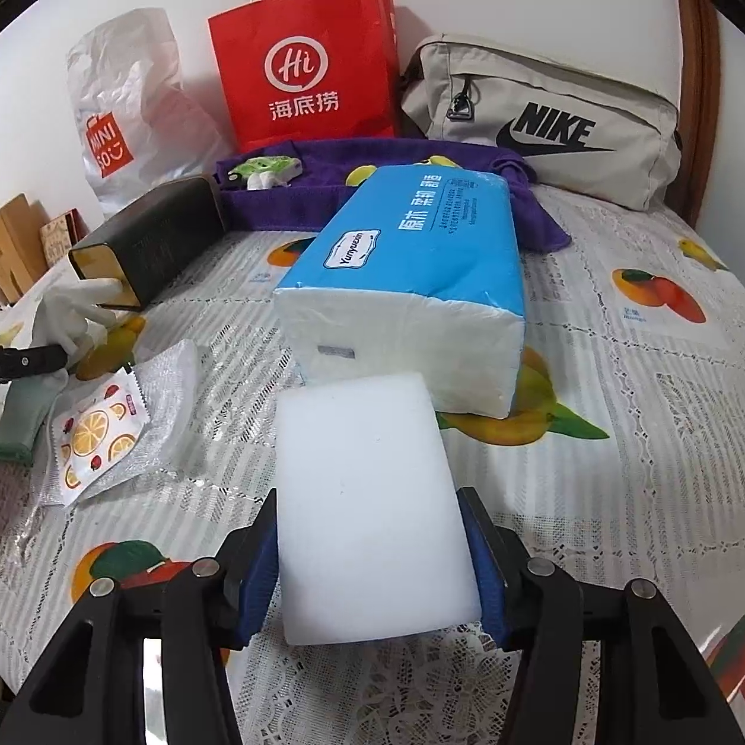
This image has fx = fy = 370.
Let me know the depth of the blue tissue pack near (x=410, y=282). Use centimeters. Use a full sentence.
From the viewpoint of this photo, the blue tissue pack near (x=410, y=282) is 11.3 cm away.
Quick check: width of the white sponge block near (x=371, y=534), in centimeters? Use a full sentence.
The width of the white sponge block near (x=371, y=534) is 5.3 cm.
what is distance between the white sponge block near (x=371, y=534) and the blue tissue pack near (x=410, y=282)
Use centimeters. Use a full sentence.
The white sponge block near (x=371, y=534) and the blue tissue pack near (x=410, y=282) sit about 7.8 cm from each other.
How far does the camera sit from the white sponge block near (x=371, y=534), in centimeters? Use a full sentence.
Measured from the camera, the white sponge block near (x=371, y=534) is 9.7 cm away.
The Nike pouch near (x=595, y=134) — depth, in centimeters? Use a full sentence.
Measured from the camera, the Nike pouch near (x=595, y=134) is 26.6 cm away.
